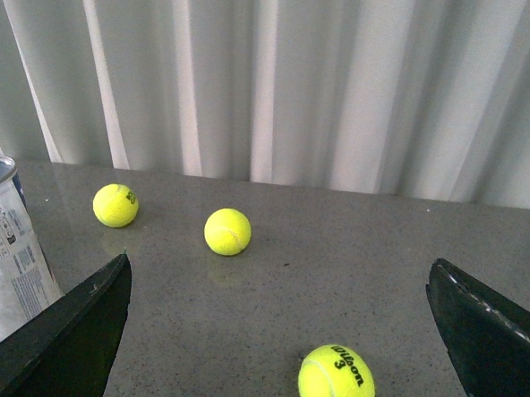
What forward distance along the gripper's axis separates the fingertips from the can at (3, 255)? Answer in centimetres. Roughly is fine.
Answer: ~16 centimetres.
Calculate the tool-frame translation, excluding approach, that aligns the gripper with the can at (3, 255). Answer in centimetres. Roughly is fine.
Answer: Left: 22 centimetres, down: 14 centimetres.
